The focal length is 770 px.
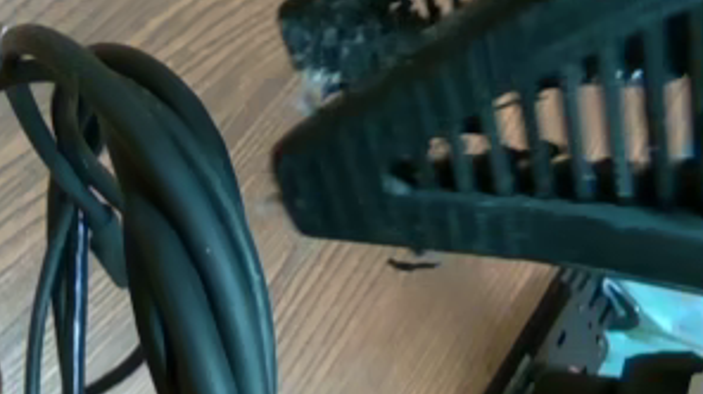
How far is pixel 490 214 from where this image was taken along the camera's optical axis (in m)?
0.104

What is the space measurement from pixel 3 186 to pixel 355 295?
24.4 centimetres

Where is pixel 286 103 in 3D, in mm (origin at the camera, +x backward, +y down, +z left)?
(-494, -60, 43)

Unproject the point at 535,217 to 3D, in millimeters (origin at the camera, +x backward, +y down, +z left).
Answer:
(-104, 3, -23)

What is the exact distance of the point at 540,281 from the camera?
658 millimetres

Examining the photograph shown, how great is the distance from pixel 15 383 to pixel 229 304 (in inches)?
12.92

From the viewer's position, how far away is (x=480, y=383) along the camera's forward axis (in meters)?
0.602

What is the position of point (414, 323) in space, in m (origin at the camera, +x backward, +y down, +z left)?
(-0.557, 0.090, -0.042)

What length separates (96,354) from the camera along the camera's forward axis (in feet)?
1.298

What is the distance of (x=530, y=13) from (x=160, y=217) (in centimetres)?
4.7

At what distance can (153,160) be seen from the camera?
0.088 metres

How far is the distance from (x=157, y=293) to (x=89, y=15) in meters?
0.360

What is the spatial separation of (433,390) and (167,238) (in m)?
0.502

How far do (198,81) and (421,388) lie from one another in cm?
26.9

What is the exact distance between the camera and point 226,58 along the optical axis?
18.32 inches

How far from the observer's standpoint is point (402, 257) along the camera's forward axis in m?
0.554

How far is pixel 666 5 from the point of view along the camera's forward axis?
0.278 feet

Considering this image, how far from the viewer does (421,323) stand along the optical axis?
563mm
